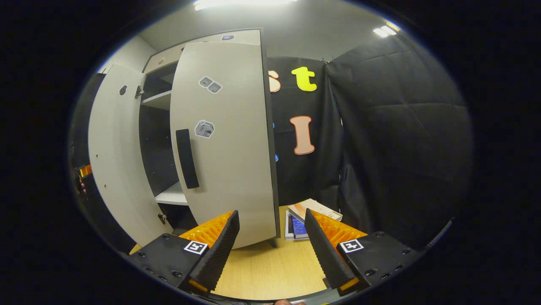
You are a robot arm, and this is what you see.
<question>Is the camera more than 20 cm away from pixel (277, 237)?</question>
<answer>Yep</answer>
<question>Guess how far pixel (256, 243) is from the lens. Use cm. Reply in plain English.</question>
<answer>From where the picture was taken, pixel (256, 243) is about 50.9 cm away.</answer>
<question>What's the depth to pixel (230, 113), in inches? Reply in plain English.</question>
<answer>Looking through the camera, pixel (230, 113) is about 12.3 in away.</answer>
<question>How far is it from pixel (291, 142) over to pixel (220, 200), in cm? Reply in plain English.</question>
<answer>The 3D distance between pixel (291, 142) and pixel (220, 200) comes to 68.7 cm.</answer>
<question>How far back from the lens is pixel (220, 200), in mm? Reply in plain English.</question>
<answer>Seen from the camera, pixel (220, 200) lies at a depth of 335 mm.</answer>
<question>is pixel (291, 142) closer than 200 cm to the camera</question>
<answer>Yep</answer>
